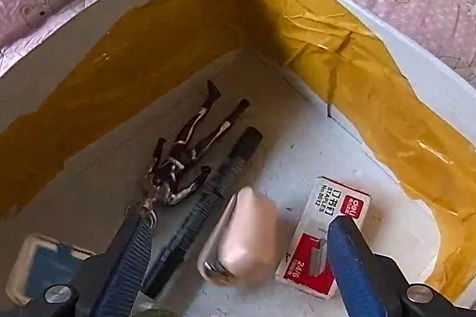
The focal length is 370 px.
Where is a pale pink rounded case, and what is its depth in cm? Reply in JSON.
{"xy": [244, 245], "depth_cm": 20.3}
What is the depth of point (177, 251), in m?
0.225
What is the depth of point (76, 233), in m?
0.252
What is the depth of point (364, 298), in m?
0.082
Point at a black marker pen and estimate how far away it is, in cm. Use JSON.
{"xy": [212, 200], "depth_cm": 24.0}
